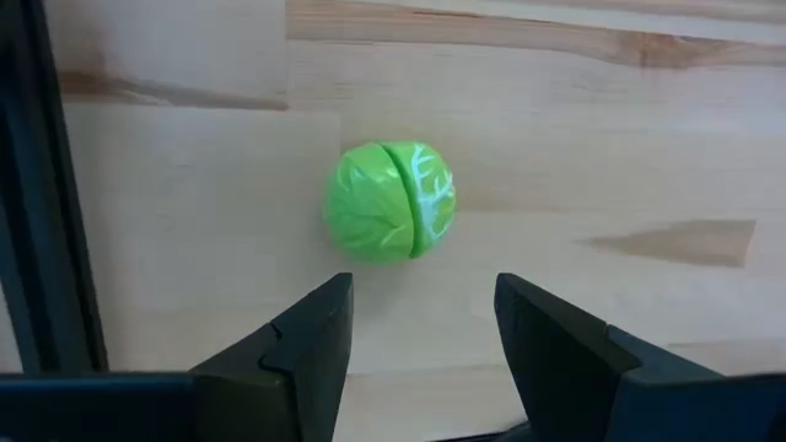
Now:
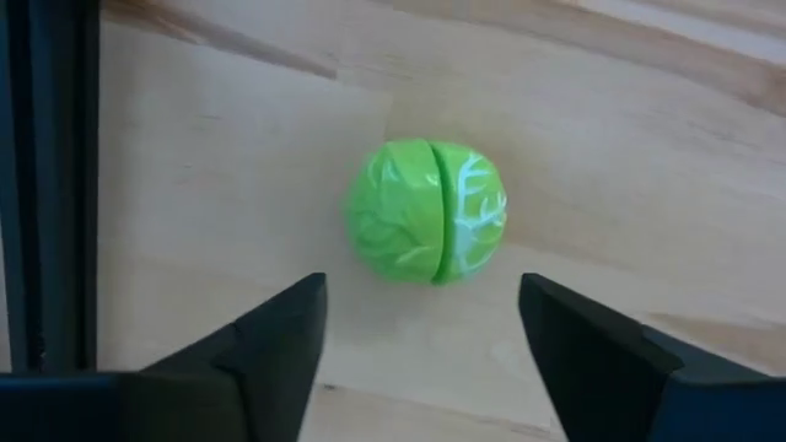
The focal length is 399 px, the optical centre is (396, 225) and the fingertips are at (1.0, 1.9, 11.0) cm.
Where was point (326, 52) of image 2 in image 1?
[274, 90]
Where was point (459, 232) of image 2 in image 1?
[423, 208]
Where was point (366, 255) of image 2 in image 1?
[352, 247]
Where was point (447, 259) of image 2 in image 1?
[419, 233]
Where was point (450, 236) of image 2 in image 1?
[416, 213]
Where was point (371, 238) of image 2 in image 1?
[356, 232]
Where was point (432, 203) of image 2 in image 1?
[397, 191]
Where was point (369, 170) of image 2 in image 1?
[337, 177]
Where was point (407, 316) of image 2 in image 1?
[395, 290]
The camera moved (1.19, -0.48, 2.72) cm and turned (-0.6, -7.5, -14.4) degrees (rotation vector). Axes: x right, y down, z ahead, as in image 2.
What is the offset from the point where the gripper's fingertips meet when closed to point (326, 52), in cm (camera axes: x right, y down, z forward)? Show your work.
Same point in image 1: (274, 90)
Lens distortion: small
Without the rotation = (274, 90) rotated by (0.6, 7.5, 14.4) degrees = (365, 70)
Disparity in x = 365 − 326 = 39 px
Pixels from centre = 365 − 396 = -31 px
Depth = (focal length × move right − pixels from centre × move ahead) ÷ disparity = (399 × 1.19 − (-31) × 2.72) ÷ 39 = (474.81 − (-84.32)) ÷ 39 = 559.13 ÷ 39 = 14.3 cm
Right of the camera = (x − centre x) × depth ÷ focal length = (326 − 396) × 14.3 ÷ 399 = -2.5 cm
Down from the camera = (y − centre y) × depth ÷ focal length = (52 − 225) × 14.3 ÷ 399 = -6.2 cm
From the fingertips = (right, down, depth) − fingertips = (-2.5, -6.2, 14.3) − (1.0, 1.9, 11.0) = (-3.5, -8.1, 3.3) cm
Between the fingers? no
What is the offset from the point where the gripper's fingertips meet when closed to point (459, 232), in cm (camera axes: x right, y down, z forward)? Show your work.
Same point in image 1: (423, 208)
Lens distortion: small
Without the rotation = (423, 208) rotated by (0.6, 7.5, 14.4) degrees = (480, 218)
Disparity in x = 480 − 459 = 21 px
Pixels from centre = 480 − 396 = 84 px
Depth = (focal length × move right − pixels from centre × move ahead) ÷ disparity = (399 × 1.19 − 84 × 2.72) ÷ 21 = (474.81 − 228.48) ÷ 21 = 246.33 ÷ 21 = 11.7 cm
Right of the camera = (x − centre x) × depth ÷ focal length = (459 − 396) × 11.7 ÷ 399 = 1.8 cm
Down from the camera = (y − centre y) × depth ÷ focal length = (232 − 225) × 11.7 ÷ 399 = 0.2 cm
From the fingertips = (right, down, depth) − fingertips = (1.8, 0.2, 11.7) − (1.0, 1.9, 11.0) = (0.8, -1.7, 0.7) cm
Between the fingers? maybe
